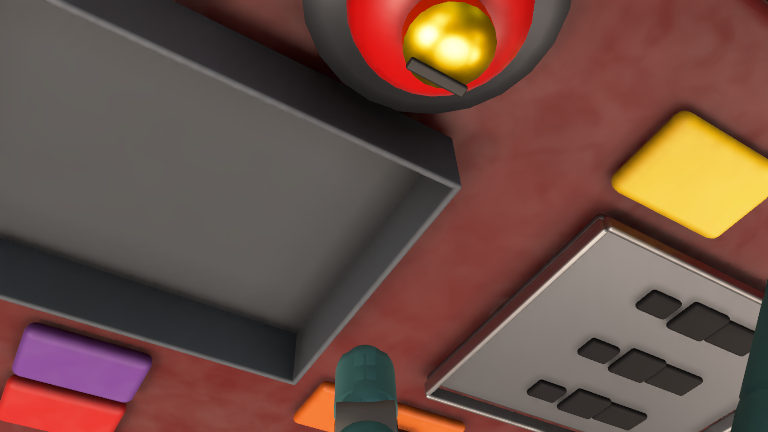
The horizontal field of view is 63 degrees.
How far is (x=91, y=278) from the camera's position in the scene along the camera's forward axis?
15.86 inches

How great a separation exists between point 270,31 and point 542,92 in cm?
14.5

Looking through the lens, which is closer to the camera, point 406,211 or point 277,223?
point 406,211

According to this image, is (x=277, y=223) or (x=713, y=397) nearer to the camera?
(x=277, y=223)

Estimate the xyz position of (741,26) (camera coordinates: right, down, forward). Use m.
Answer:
(0.179, -0.095, 0.317)

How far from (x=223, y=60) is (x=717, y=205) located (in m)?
0.294

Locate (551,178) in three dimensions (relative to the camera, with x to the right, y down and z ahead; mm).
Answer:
(100, -22, 377)

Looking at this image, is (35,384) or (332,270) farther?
(35,384)

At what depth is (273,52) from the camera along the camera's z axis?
1.029 feet

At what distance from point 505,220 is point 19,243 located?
11.95 inches

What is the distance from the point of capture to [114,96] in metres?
0.327

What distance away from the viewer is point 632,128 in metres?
0.355

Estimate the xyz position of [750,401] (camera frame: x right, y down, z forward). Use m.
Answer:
(0.039, 0.020, 0.068)

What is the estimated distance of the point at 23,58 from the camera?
311 mm

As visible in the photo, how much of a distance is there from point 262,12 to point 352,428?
0.202m

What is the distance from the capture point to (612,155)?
0.367 metres

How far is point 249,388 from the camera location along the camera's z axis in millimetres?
511

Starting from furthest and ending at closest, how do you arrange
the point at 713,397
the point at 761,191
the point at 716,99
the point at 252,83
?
the point at 713,397 → the point at 761,191 → the point at 716,99 → the point at 252,83

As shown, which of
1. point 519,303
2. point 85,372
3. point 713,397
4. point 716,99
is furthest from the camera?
point 713,397

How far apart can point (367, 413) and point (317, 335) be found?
221mm

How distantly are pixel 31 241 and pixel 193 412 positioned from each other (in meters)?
0.213

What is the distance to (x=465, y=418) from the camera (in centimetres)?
55.1

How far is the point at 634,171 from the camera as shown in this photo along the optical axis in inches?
14.17
